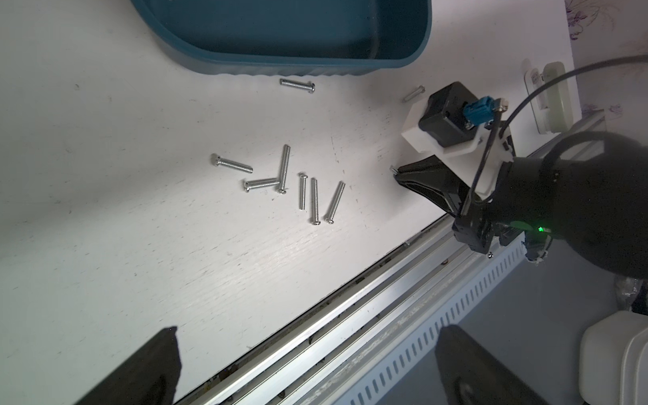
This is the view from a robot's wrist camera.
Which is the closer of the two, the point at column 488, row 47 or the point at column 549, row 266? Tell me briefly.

The point at column 488, row 47 is the nearer one.

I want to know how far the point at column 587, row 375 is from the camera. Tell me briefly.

About 56.3cm from the camera.

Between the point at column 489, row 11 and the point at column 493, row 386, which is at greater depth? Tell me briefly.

The point at column 489, row 11, by depth.

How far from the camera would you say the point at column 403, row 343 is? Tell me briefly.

Approximately 34.7cm.

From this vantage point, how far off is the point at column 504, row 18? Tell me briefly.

Estimated at 40.6cm.

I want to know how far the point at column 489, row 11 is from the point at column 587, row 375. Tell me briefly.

Estimated: 65.6cm.

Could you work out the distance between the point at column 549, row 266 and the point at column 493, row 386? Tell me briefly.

About 56.8cm, straight-line.

